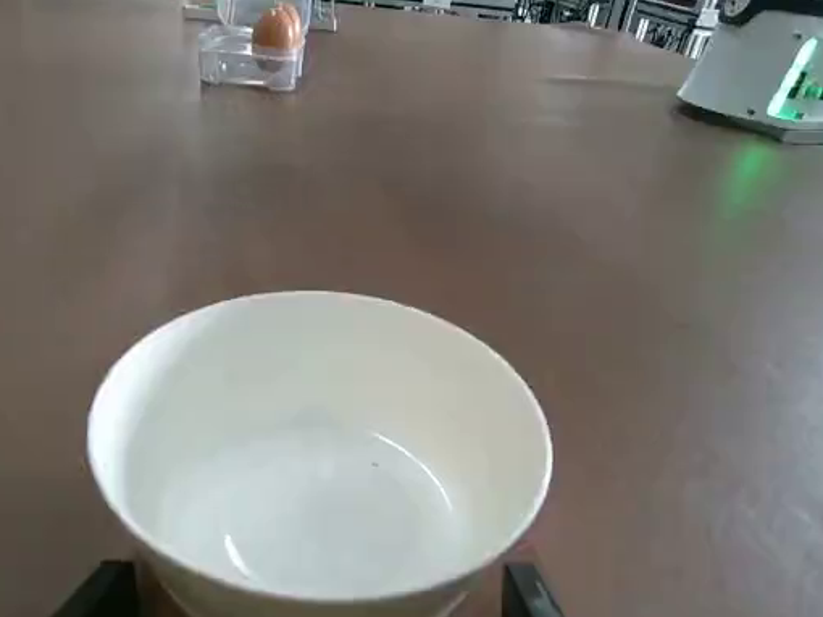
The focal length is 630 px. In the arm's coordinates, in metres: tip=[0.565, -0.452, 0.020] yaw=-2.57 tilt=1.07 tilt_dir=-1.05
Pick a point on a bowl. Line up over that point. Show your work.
Bowl: at (321, 456)
Where the gripper would land: (320, 598)
Gap right in the picture ≈ -0.003 m
Gap up in the picture ≈ 0.048 m
Picture right, in the arm's axes = (cos(yaw), sin(yaw)) = (cos(-2.57), sin(-2.57)) = (-0.841, -0.541)
Picture up, in the arm's axes = (-sin(yaw), cos(yaw)) = (0.541, -0.841)
Move = gap right × picture right + gap up × picture up = -0.003 × (-0.841, -0.541) + 0.048 × (0.541, -0.841) = (0.028, -0.039) m
Target = tip + move = (0.565, -0.452) + (0.028, -0.039) = (0.593, -0.491) m
Length of the move = √(0.028² + (-0.039)²) = 0.048 m
Lined up before moving (within 0.02 m)? 0.048 ≥ 0.02, so no
